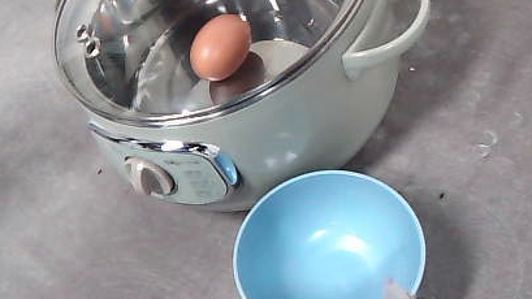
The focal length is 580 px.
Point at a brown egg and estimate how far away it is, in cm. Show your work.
Position in the image: (221, 44)
Edge pixels: (204, 79), (236, 15)
Apparent size = sqrt((236 - 204)^2 + (79 - 15)^2) = 72 px
True size: about 5.6 cm
Distance = focal length * true size / apparent size = 580 * 5.6 / 72 = 45.1 cm
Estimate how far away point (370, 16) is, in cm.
36.5
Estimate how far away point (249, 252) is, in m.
0.40
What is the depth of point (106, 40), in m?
0.45
